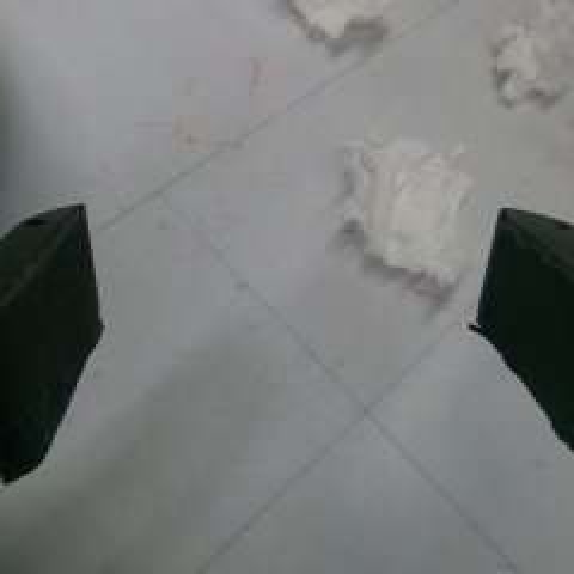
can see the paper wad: Yes.
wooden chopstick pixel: Not found.
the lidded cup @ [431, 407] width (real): Can't see any lidded cup.
